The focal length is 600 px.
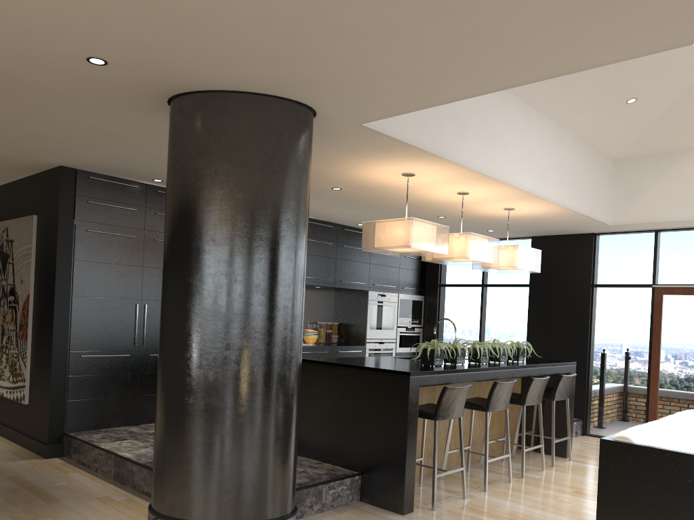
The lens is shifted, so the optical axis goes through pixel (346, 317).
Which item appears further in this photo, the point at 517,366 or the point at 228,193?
the point at 517,366

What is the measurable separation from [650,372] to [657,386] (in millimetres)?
195

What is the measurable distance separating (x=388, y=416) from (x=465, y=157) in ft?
7.22

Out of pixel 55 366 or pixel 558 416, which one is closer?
pixel 55 366

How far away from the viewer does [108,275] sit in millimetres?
5914

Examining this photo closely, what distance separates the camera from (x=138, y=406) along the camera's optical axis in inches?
244

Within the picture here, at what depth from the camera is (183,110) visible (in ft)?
11.6

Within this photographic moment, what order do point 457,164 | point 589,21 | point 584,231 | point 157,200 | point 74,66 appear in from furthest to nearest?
point 584,231, point 157,200, point 457,164, point 74,66, point 589,21

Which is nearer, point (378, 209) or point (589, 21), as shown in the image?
point (589, 21)

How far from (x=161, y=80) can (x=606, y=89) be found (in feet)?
13.9

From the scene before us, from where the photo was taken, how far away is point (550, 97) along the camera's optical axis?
5615mm

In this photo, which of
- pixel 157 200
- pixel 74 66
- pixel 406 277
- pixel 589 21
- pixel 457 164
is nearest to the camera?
pixel 589 21

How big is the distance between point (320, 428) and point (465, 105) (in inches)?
115

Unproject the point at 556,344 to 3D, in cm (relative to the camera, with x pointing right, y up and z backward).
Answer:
(292, -39, -833)

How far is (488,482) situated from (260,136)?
3.71 meters

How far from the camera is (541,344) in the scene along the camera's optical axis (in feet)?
27.8

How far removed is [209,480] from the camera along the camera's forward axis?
3.48 m

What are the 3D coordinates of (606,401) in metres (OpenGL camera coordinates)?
(3.44, -1.12, -7.95)

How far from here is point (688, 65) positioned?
5.45 meters

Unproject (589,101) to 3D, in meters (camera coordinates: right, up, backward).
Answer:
(2.36, 2.10, -5.82)

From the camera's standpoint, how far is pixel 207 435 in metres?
3.48

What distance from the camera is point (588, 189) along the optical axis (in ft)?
22.4

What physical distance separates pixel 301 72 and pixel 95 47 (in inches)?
40.5
